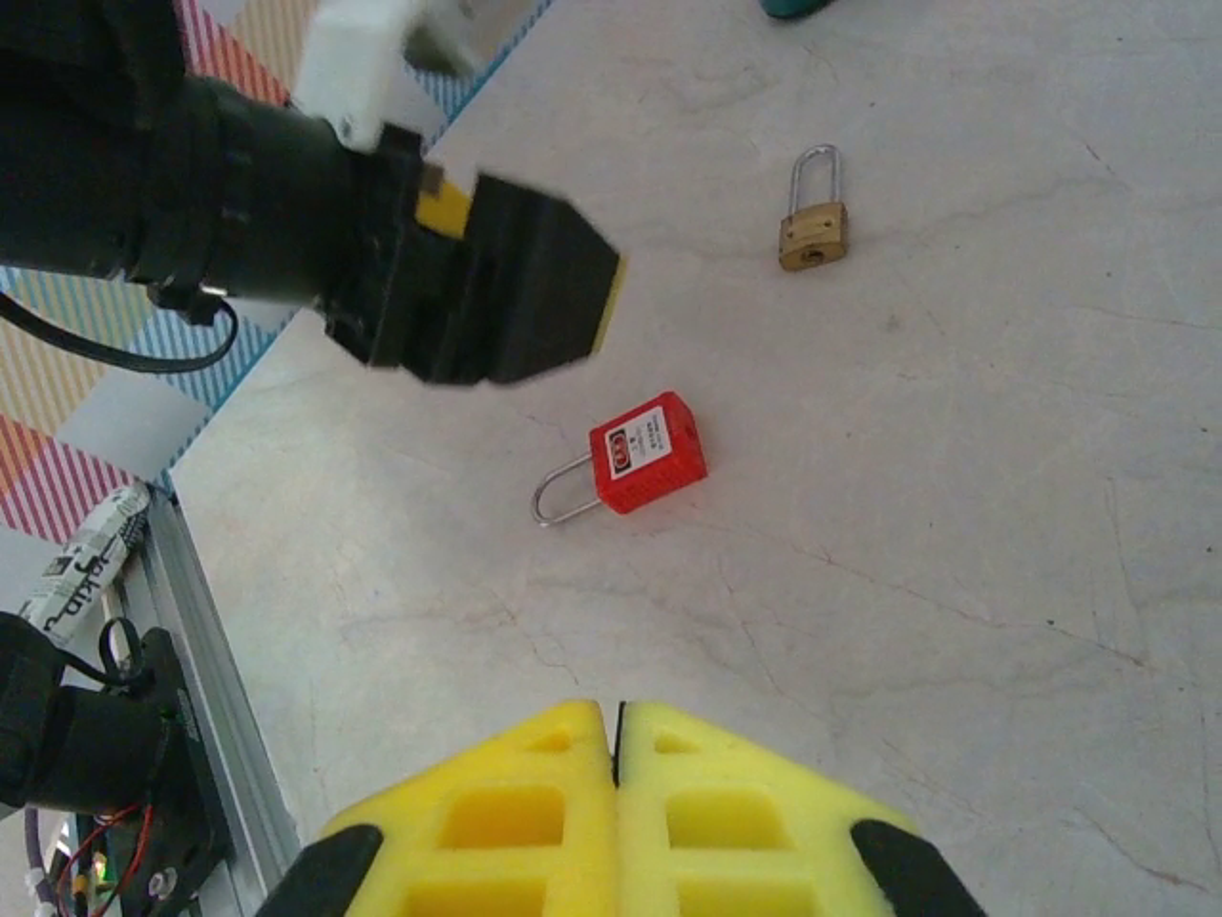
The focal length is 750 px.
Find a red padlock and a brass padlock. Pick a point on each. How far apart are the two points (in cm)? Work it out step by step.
Red padlock: at (646, 453), depth ≈ 32.2 cm
Brass padlock: at (812, 230), depth ≈ 34.0 cm
Offset across the image ≈ 12.7 cm
Depth offset = 34.0 − 32.2 = 1.8 cm
Total distance = √(offset across the image² + depth offset²) = √(12.7² + 1.8²) = 12.8 cm
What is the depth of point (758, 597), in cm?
28.4
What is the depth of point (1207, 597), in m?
0.21
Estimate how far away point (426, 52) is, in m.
0.21
